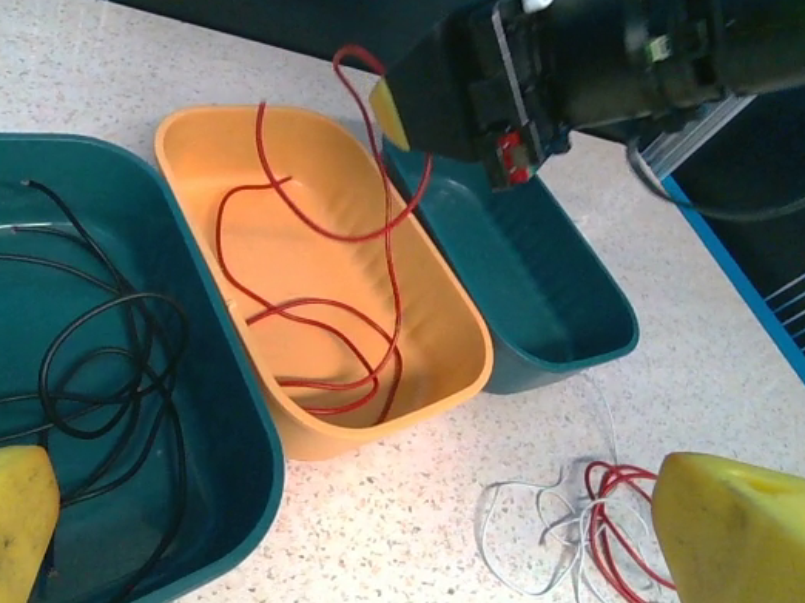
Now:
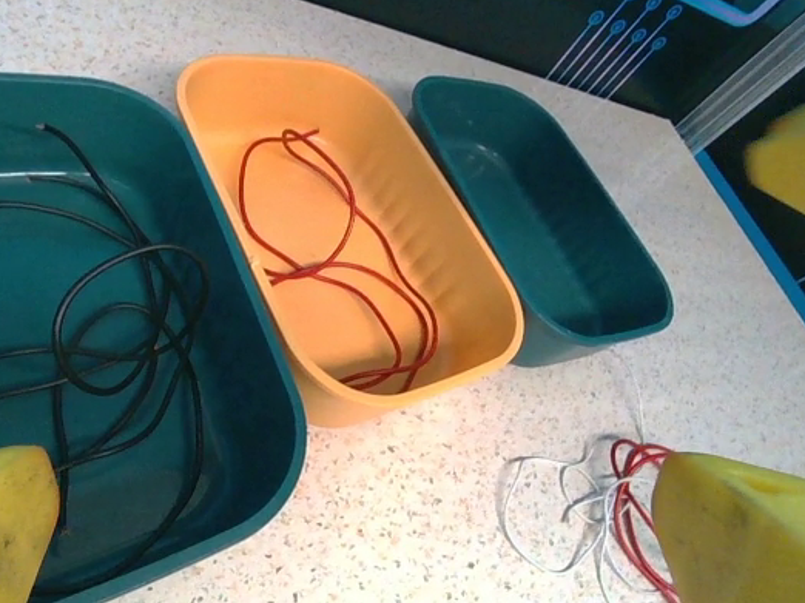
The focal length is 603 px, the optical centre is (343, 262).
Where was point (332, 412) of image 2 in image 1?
[311, 446]
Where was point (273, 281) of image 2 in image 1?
[249, 321]
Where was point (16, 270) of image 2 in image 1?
[2, 319]
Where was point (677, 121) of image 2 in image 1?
[643, 148]
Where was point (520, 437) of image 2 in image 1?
[496, 463]
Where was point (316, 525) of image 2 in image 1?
[298, 557]
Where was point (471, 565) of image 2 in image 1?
[451, 591]
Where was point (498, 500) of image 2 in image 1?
[476, 526]
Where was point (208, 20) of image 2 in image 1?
[186, 70]
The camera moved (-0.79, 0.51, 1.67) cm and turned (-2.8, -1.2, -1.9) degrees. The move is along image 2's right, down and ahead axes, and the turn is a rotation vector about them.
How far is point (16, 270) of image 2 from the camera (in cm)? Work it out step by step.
Same point in image 1: (2, 319)
Lens distortion: small
Without the rotation = (2, 319) rotated by (2.8, 1.2, 1.9) degrees = (18, 278)
Parallax in y = 278 − 270 = 8 px, too small to triangulate
Estimated depth ≈ 30.5 cm
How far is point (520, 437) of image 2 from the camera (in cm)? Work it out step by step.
Same point in image 1: (496, 463)
Lens distortion: small
Without the rotation = (496, 463) rotated by (2.8, 1.2, 1.9) degrees = (501, 437)
Parallax in x = 501 − 520 = -19 px
Pixels from centre = 501 − 343 = 158 px
Depth = (focal length × move right − pixels from centre × move ahead) ÷ parallax = (603 × (-0.79) − 158 × 1.67) ÷ (-19) = (-476.37 − 263.86) ÷ (-19) = -740.23 ÷ (-19) = 39.0 cm
